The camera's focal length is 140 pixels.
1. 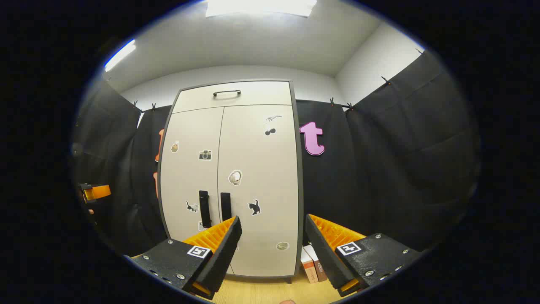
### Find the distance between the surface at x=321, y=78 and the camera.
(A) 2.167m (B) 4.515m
A

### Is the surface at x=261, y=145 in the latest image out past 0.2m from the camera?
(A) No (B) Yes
B

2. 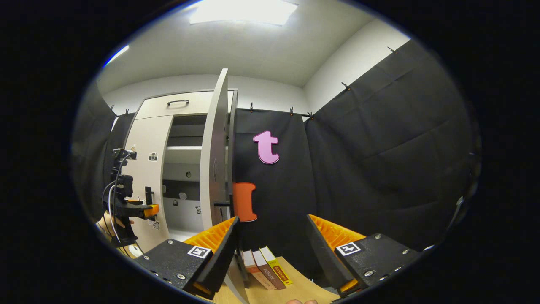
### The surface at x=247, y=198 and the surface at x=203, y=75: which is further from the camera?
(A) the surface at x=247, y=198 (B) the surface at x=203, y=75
B

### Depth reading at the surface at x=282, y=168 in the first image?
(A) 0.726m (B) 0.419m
B

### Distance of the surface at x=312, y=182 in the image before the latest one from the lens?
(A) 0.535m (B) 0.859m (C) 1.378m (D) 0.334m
B

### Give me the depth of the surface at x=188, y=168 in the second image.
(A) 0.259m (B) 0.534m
A

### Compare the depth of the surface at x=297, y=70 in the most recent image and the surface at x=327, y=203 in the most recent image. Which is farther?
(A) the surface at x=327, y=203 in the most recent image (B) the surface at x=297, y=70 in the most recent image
B

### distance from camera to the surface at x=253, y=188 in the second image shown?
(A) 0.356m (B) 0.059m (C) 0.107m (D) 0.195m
A

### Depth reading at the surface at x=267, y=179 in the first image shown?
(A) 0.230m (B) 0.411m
B

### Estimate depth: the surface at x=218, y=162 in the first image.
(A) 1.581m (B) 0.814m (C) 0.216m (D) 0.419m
D

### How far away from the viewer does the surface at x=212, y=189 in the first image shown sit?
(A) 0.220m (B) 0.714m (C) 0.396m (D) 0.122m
C

